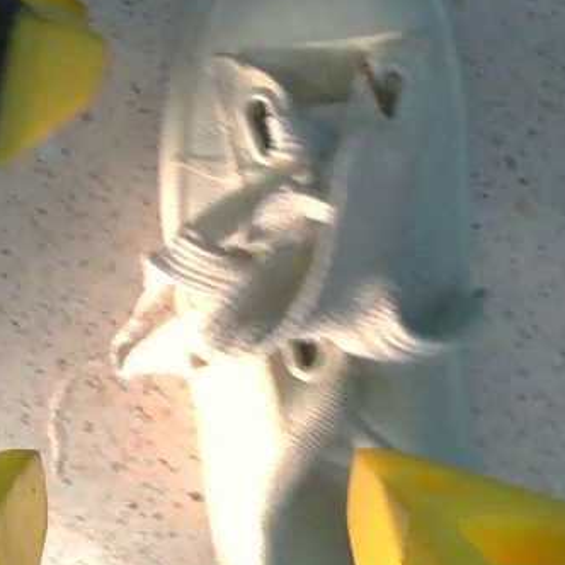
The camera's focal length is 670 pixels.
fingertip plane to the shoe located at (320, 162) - 0.102 metres.
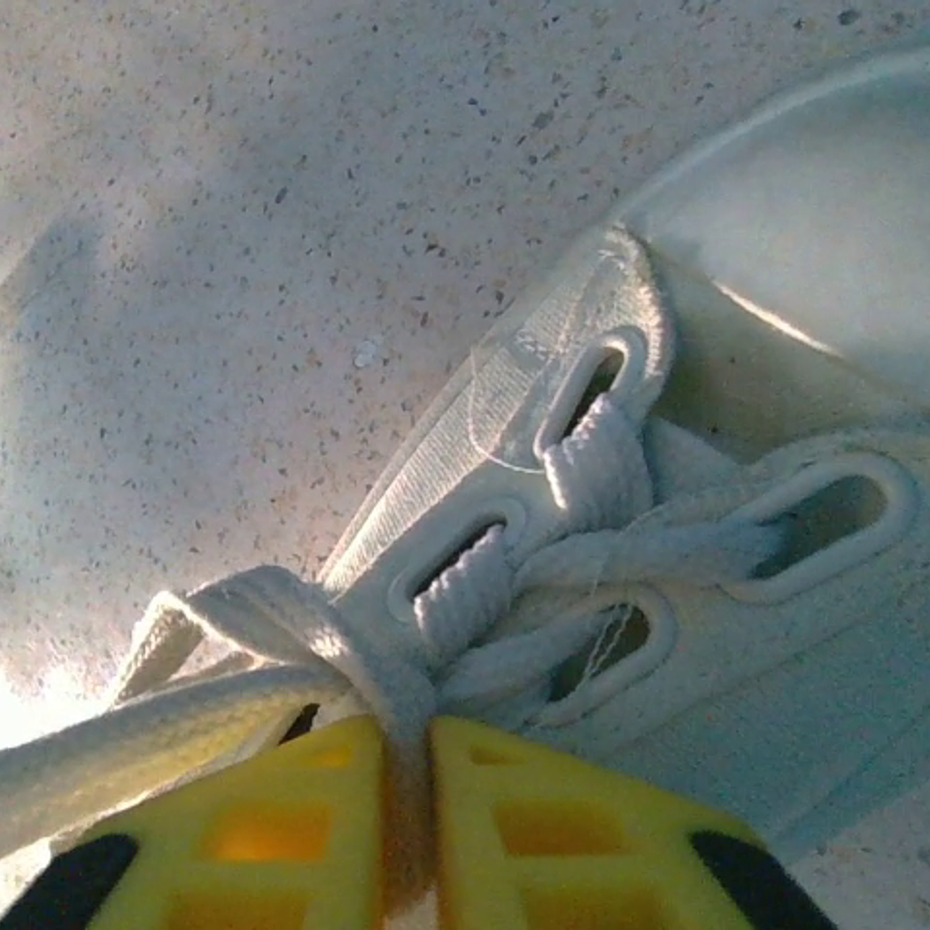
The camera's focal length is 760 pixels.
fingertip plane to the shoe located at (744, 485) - 0.014 metres.
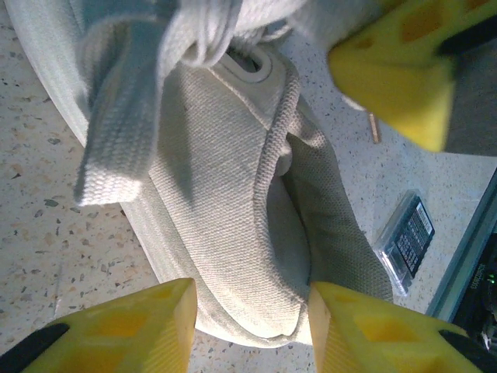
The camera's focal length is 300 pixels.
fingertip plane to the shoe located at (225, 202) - 0.014 metres.
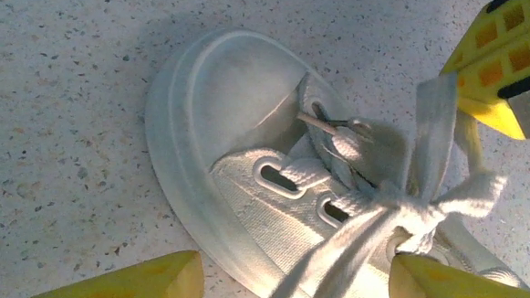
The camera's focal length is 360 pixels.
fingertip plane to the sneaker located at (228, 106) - 0.072 metres.
